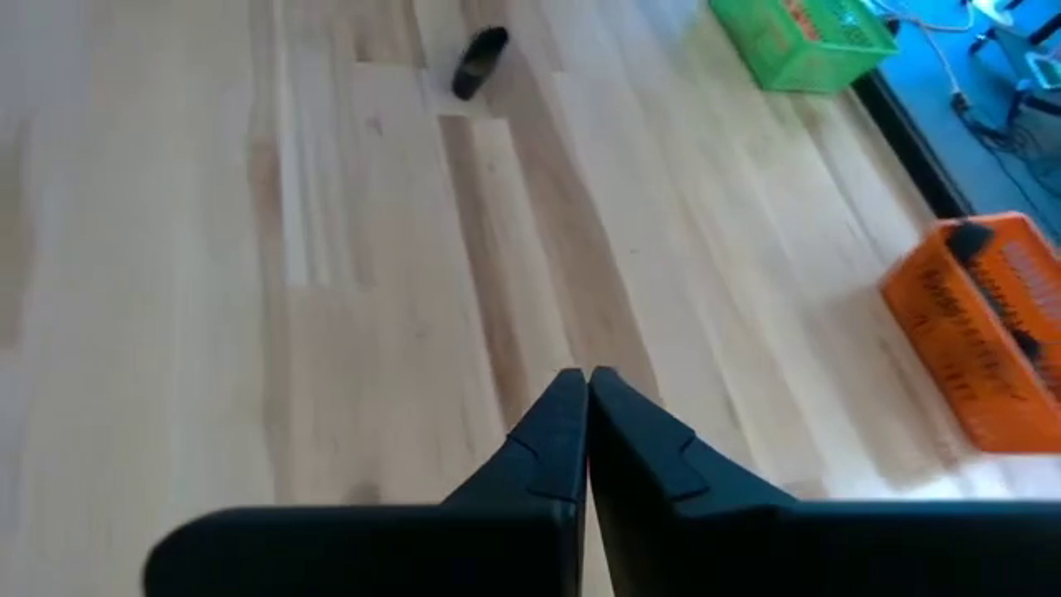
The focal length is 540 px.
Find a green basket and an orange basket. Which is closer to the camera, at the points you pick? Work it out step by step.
Green basket: pixel (813, 52), depth: about 41.5 cm
Orange basket: pixel (978, 305), depth: about 31.5 cm
Comparison: 31.5 < 41.5
Closer: orange basket
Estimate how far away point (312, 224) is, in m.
0.264
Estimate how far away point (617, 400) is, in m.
0.088
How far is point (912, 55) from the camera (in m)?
2.657
